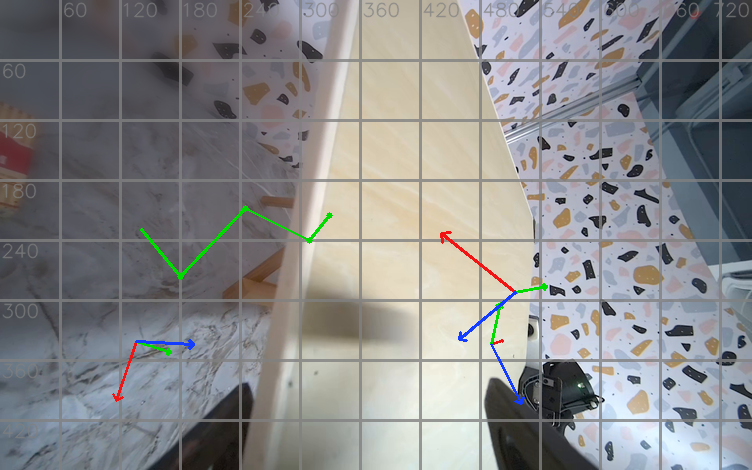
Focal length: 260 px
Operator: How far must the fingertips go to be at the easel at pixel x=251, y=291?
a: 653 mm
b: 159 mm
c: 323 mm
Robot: c
